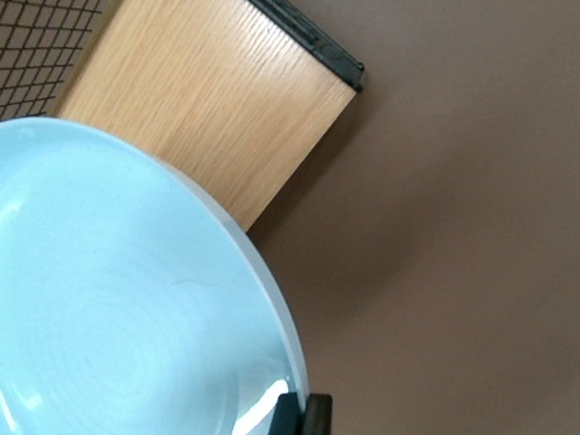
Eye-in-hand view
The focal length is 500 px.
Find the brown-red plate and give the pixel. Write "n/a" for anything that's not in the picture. n/a
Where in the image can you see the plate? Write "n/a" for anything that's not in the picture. (92, 321)
